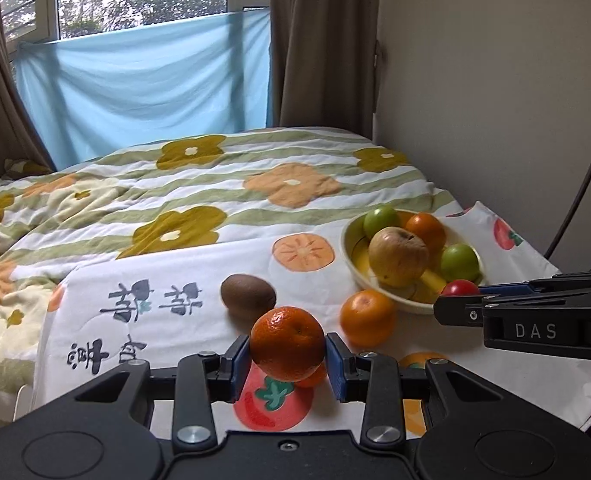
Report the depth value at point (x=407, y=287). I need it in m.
0.369 metres.
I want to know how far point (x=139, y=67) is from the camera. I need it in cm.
124.8 centimetres.
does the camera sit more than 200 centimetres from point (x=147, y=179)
Nope.
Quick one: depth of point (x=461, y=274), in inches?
14.0 inches.
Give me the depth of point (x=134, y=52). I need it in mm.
1194 millimetres.
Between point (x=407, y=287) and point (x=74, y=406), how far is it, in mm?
365 millimetres.
